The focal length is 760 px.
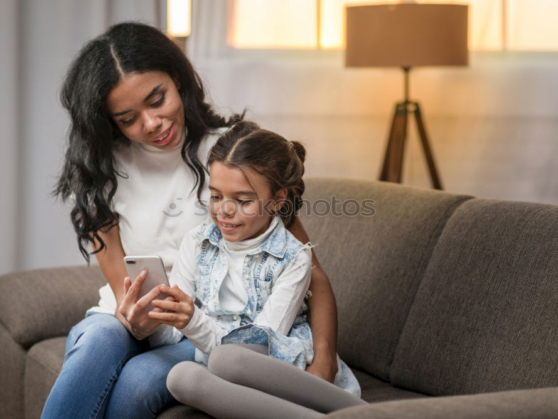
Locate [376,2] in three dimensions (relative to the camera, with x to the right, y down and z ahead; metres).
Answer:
(0.41, -0.87, 3.20)

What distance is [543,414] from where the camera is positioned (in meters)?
1.08

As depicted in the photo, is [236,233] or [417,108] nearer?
[236,233]

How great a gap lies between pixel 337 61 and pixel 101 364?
7.48 feet

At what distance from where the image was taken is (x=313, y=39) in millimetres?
3430

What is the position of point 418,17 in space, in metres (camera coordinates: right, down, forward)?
(0.54, -0.74, 2.94)

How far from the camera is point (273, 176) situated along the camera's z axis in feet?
4.97

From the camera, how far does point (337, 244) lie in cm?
199

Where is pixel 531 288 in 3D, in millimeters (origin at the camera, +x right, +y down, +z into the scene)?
(490, 153, 1477)

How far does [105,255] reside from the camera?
5.71ft

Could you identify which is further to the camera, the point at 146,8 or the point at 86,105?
the point at 146,8

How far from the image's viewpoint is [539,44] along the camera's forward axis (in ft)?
11.1

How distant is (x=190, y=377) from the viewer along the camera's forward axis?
1297 millimetres

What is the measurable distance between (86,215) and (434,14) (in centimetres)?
179

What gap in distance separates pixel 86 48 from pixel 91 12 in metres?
1.61

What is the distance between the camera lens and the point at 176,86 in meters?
1.72

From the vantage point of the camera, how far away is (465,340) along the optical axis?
61.3 inches

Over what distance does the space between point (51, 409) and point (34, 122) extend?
2000mm

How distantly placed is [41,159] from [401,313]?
2017 millimetres

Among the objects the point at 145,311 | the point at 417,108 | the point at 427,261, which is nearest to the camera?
the point at 145,311

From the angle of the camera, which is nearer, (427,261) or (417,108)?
(427,261)

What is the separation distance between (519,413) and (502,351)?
42 centimetres

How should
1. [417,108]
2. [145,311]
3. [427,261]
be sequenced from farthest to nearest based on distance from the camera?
[417,108] > [427,261] > [145,311]
